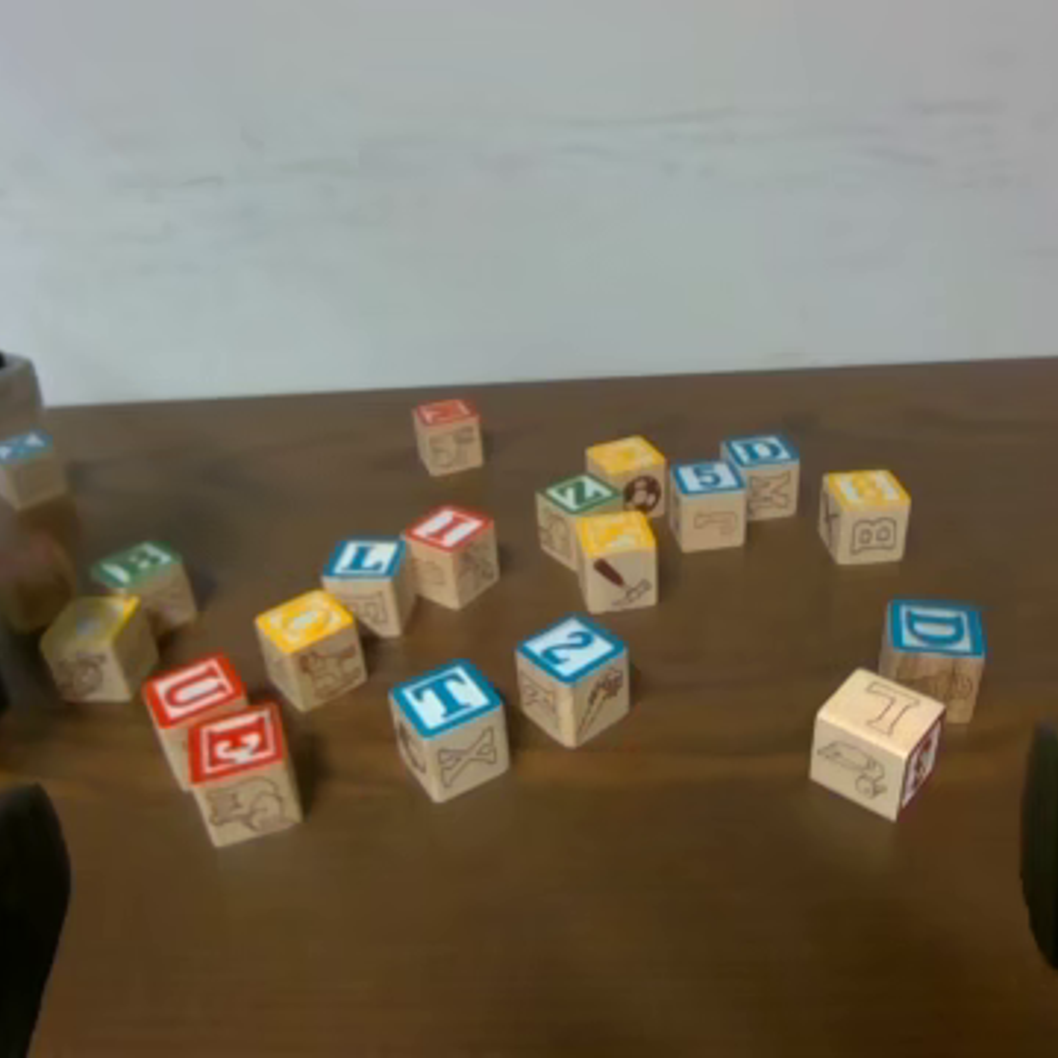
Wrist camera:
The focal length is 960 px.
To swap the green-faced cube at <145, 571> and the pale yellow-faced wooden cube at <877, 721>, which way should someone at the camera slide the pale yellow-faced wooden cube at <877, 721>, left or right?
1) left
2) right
1) left
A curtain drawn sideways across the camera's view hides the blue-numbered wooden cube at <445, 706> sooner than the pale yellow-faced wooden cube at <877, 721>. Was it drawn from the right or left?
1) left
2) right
1) left
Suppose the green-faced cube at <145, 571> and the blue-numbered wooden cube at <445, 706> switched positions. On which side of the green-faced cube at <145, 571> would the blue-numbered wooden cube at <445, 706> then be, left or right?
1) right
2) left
2) left
